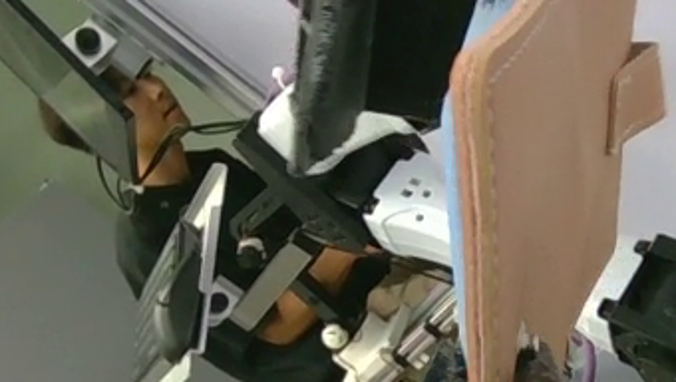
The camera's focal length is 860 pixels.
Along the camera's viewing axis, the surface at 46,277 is 245cm out.
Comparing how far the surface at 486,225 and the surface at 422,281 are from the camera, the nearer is the surface at 486,225.
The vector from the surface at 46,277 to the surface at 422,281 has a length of 128cm.
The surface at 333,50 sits 20cm from the camera.
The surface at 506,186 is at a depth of 11cm.
